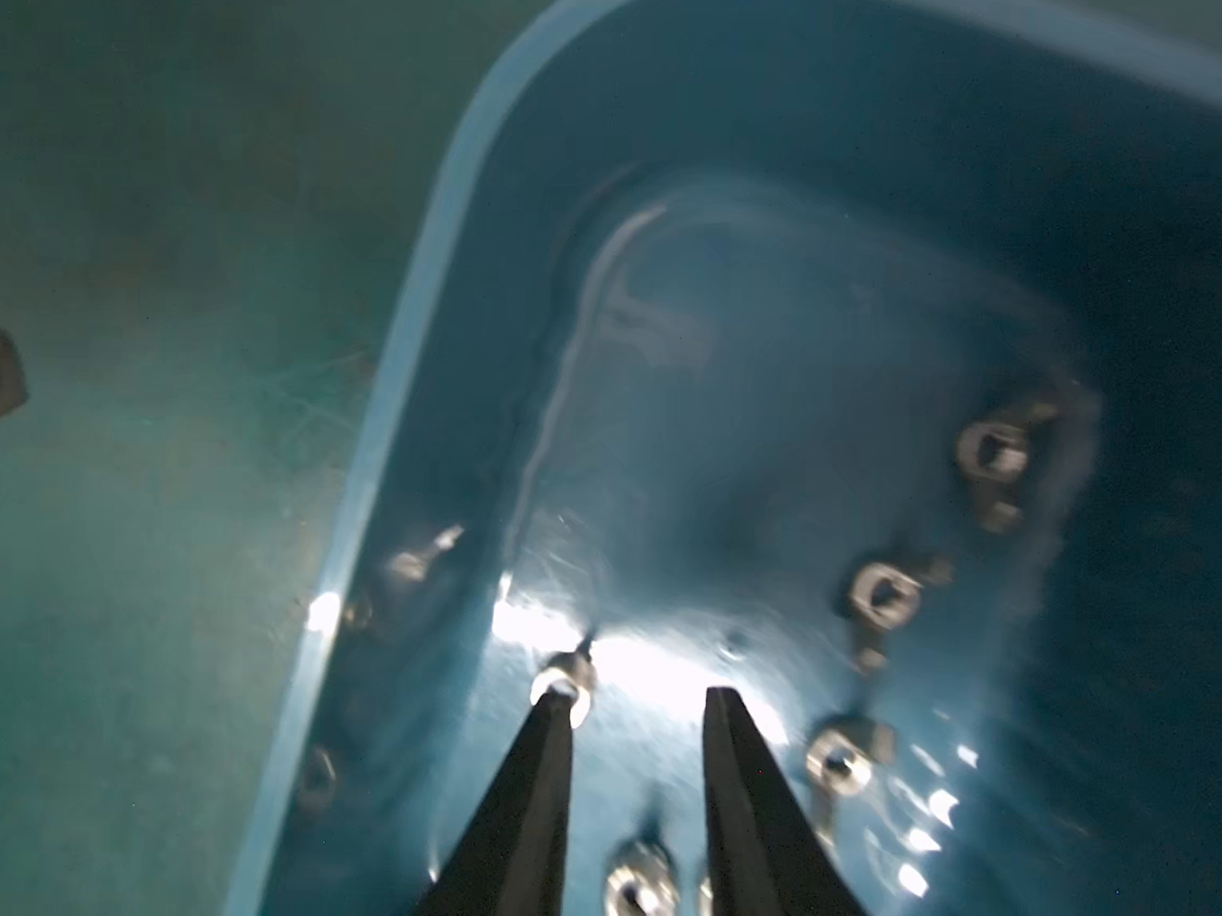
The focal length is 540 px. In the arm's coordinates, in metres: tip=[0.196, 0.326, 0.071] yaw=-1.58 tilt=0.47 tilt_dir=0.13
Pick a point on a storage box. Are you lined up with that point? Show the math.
Storage box: at (414, 289)
Where the gripper would land: (619, 624)
Offset right in the picture ≈ -0.032 m
Offset up in the picture ≈ 0.073 m
Picture right, in the arm's axes = (cos(yaw), sin(yaw)) = (cos(-1.58), sin(-1.58)) = (-0.009, -1.000)
Picture up, in the arm's axes = (-sin(yaw), cos(yaw)) = (1.000, -0.009)
Move = offset right × picture right + offset up × picture up = -0.032 × (-0.009, -1.000) + 0.073 × (1.000, -0.009) = (0.073, 0.031) m
Target = tip + move = (0.196, 0.326) + (0.073, 0.031) = (0.269, 0.357) m
Distance to move = √(0.073² + 0.031²) = 0.079 m
Lined up (within 0.02 m)? 0.079 ≥ 0.02, so no
